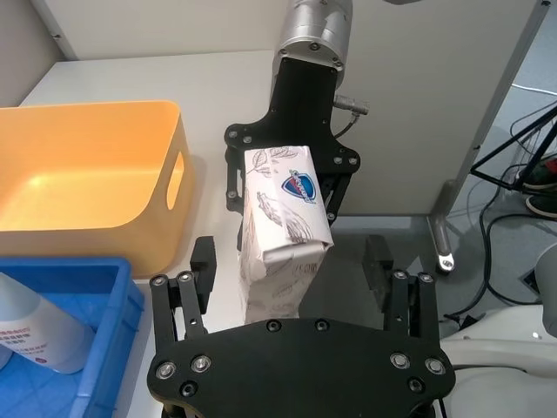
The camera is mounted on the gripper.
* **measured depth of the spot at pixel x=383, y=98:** 0.920 m.
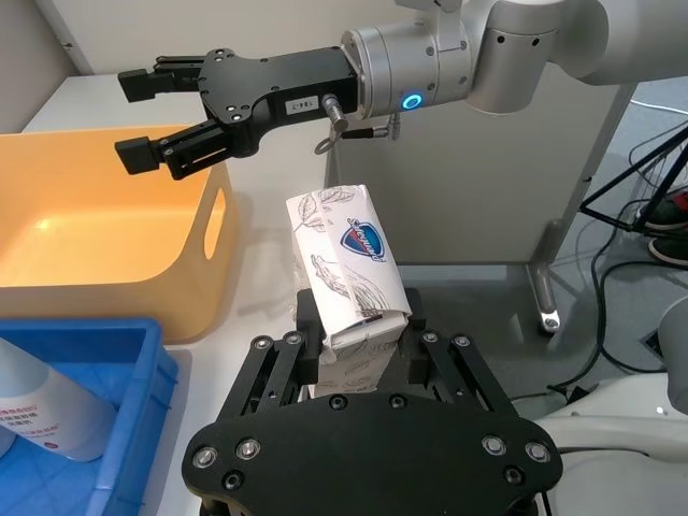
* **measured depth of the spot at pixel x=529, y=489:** 0.091 m.
